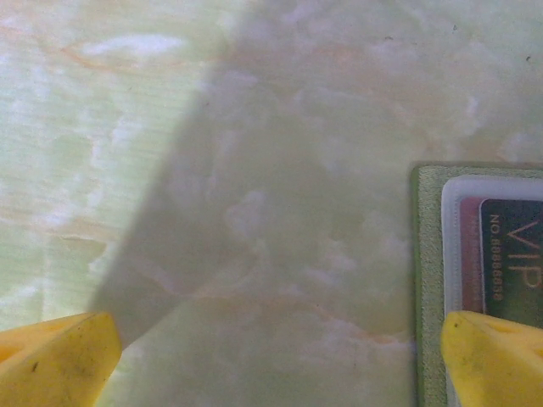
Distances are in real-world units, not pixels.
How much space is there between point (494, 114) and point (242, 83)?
0.283 feet

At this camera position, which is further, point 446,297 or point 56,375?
point 446,297

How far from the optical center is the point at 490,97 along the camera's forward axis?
0.11m

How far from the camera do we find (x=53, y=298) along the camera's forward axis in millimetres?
93

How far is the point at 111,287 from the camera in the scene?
0.10 metres

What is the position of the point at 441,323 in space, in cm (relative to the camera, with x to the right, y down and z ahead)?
(5.3, 3.8, 10.3)

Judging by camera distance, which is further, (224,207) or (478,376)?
(224,207)

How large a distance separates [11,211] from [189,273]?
0.05 m

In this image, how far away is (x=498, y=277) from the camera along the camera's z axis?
0.10m

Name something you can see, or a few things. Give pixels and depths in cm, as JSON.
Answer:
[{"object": "black card", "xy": [513, 254], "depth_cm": 10.2}, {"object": "card holder", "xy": [427, 254], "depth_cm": 10.5}]

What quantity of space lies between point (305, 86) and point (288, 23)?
0.073 feet

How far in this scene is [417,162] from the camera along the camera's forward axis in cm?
10.8

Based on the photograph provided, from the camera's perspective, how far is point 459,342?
3.30 inches

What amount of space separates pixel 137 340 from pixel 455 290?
0.318 feet

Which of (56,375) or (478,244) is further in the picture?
(478,244)

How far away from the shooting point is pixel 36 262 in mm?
93

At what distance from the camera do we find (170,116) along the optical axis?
101 mm

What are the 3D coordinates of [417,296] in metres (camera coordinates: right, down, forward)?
(0.045, 0.029, 0.103)
